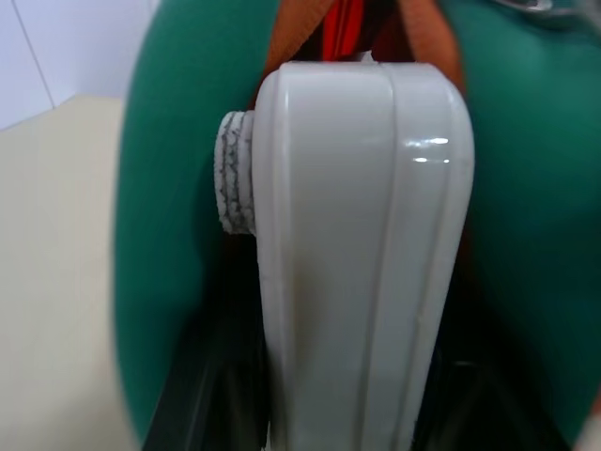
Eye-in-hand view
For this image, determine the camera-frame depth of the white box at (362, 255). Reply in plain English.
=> The white box at (362, 255) appears at a camera distance of 54 millimeters.
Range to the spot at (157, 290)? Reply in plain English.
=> Measured from the camera, the spot at (157, 290) is 62 millimeters away.
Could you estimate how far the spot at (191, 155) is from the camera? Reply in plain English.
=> The spot at (191, 155) lies at roughly 62 millimeters from the camera.
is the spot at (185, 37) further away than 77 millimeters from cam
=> no
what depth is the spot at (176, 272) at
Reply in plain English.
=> Relative to the camera, the spot at (176, 272) sits at a depth of 63 millimeters.
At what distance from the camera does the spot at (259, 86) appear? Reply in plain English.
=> In this image, the depth of the spot at (259, 86) is roughly 65 millimeters.
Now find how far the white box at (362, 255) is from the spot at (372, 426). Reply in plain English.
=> The real-world distance between the spot at (372, 426) and the white box at (362, 255) is approximately 30 millimeters.
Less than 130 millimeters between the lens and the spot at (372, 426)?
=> yes
